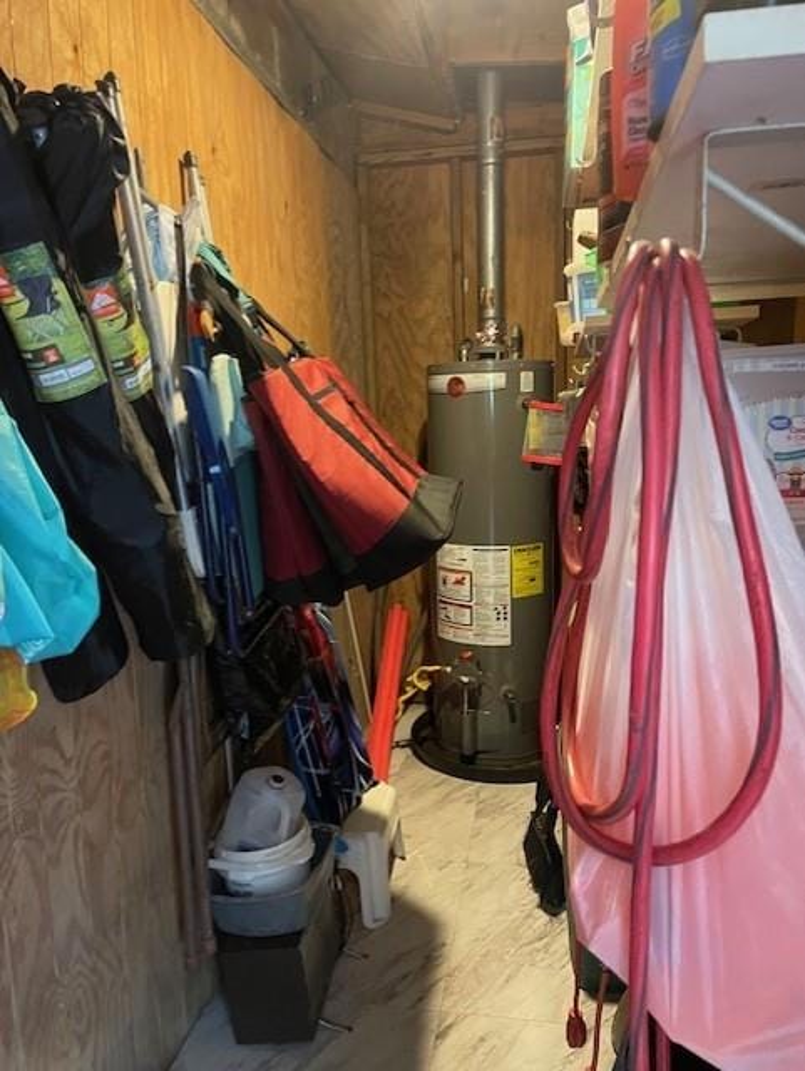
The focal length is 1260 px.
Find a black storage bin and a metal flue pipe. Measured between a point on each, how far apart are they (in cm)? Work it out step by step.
Black storage bin: pixel (282, 978), depth: about 270.5 cm
Metal flue pipe: pixel (489, 204), depth: about 421.9 cm
Difference across the image: about 212.6 cm
Depth difference = 421.9 - 270.5 = 151.4 cm
Straight-line distance = sqrt(difference across the image^2 + depth difference^2) = sqrt(212.6^2 + 151.4^2) = 261.0 cm
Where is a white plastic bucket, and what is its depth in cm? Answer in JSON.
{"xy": [266, 866], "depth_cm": 272.3}
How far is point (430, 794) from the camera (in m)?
3.818
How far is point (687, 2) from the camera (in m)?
1.732
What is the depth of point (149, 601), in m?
2.205
